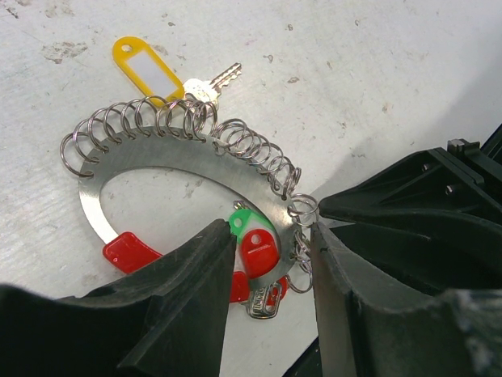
Reading the image line by line, starting at the top like a page of text, which of the silver key at pixel <206, 90> or the red-tagged key at pixel <130, 255> comes later?
a. the silver key
b. the red-tagged key
Answer: b
Which way should the gripper move sideways to back away from the yellow tag at pixel <139, 61>, left or right, from the camera's view?
a. left
b. right
Answer: b
Drawing a vertical line through the red-tagged key at pixel <130, 255>, how many of the silver key at pixel <206, 90> and the red-tagged key at pixel <130, 255> lie strictly to its right in the picture: one or none?
a. one
b. none
Answer: a
To nest the red-tagged key at pixel <130, 255> onto the silver key at pixel <206, 90>, which horizontal direction must the red-tagged key at pixel <130, 255> move as the camera sees it: left or right?
a. left
b. right
Answer: b
Suppose the gripper grabbed at its current spot and missed the yellow tag at pixel <139, 61>; from the camera's view, was the miss to the left or right of the yellow tag at pixel <139, 61>?
a. left
b. right
Answer: b
With scissors working down from the picture's top, which of the red-tagged key at pixel <130, 255> or the yellow tag at pixel <139, 61> do they reach first?
a. the yellow tag
b. the red-tagged key
Answer: a
